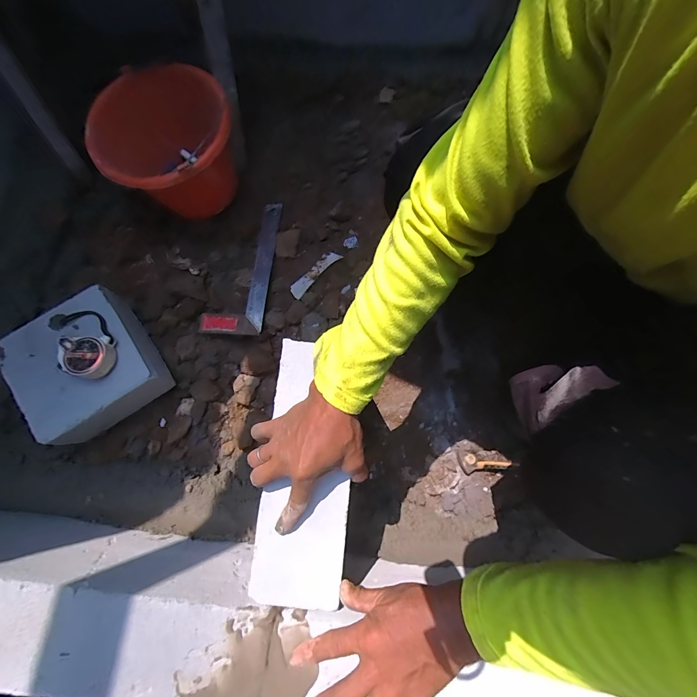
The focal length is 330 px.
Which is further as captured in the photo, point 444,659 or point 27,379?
point 27,379

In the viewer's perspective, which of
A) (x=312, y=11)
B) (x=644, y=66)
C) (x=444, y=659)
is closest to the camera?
(x=644, y=66)

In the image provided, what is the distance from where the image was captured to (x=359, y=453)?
34.5 cm

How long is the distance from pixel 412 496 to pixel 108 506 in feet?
1.677

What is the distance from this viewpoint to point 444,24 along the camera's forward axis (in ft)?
2.136

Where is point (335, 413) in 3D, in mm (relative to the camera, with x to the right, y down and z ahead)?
(-14, 65, 331)

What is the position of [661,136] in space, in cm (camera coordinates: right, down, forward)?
(16.5, -11.2, 17.3)

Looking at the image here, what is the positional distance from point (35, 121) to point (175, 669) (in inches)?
34.14

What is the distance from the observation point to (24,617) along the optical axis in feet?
1.116

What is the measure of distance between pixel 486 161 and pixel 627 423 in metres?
0.216

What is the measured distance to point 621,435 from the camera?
234 mm

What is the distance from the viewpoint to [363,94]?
29.62 inches

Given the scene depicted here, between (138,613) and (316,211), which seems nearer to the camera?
(138,613)

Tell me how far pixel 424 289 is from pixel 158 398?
55.9 cm

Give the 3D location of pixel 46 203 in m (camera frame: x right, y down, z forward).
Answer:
(-0.592, -0.283, 0.642)

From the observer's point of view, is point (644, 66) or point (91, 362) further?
point (91, 362)

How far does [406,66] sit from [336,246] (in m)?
0.426

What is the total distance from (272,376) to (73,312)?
0.347m

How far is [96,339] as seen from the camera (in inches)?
20.33

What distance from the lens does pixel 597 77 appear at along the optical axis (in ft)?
0.604

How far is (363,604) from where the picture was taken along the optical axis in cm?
33.9

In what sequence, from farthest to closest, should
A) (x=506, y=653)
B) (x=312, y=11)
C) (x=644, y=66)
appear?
(x=312, y=11) > (x=506, y=653) > (x=644, y=66)

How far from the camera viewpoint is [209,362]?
647mm
